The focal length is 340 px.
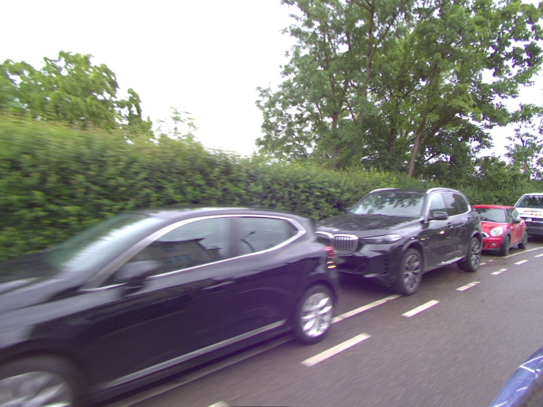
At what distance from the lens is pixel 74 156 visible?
5782 mm

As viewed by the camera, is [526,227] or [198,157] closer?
[198,157]

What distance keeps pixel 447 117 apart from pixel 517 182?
6.64 metres

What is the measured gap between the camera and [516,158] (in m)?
21.6

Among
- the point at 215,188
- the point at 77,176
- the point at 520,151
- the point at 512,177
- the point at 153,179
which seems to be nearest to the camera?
the point at 77,176

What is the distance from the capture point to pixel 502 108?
45.9 ft

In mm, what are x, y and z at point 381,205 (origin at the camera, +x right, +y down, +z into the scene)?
(2558, 49, 7974)

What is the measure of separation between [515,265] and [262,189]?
20.6 feet

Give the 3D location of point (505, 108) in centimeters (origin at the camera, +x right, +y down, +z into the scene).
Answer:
(946, -372, 1393)

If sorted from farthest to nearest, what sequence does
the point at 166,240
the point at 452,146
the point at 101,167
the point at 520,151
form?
the point at 520,151, the point at 452,146, the point at 101,167, the point at 166,240

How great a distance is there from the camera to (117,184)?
607 cm

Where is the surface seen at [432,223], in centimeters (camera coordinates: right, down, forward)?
(290, 35, 619)

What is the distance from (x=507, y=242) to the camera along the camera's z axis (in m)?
9.80

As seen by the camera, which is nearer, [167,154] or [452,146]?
[167,154]

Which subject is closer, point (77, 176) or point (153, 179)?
point (77, 176)

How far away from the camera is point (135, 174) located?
6.32 m

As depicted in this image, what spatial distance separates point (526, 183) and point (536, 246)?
10.4 metres

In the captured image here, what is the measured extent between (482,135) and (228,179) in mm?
15060

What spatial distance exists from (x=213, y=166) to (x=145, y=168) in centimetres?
154

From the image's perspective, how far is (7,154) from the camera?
4.92m

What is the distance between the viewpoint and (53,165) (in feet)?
17.4

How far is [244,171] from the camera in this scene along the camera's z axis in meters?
7.84

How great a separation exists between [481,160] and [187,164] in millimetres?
19287
